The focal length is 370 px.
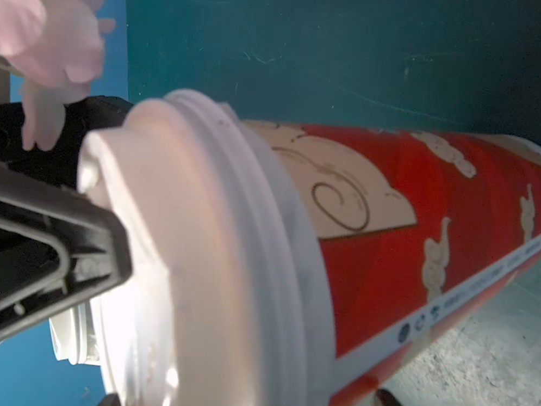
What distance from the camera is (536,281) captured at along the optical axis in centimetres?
17.7

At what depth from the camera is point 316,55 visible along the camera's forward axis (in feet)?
0.88

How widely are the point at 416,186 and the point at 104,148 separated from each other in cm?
7.7

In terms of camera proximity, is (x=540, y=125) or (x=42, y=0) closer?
(x=42, y=0)

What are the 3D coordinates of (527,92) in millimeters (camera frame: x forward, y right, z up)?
(176, 113, 45)

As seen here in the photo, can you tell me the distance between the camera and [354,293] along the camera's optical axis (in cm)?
7.6

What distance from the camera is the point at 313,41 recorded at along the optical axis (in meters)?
0.27

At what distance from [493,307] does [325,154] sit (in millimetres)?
154

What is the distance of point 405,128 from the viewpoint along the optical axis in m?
0.22

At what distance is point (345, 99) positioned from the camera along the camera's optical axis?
0.25 metres

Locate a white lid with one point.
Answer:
(224, 271)

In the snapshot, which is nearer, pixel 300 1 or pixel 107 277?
pixel 107 277

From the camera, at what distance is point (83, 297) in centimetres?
8.5

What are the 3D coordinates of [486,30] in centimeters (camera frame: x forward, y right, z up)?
(18.7, 10.1, 7.5)

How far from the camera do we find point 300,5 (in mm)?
277

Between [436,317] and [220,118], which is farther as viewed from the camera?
[436,317]

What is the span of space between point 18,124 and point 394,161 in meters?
0.13

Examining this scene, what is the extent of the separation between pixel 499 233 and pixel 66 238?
4.90 inches
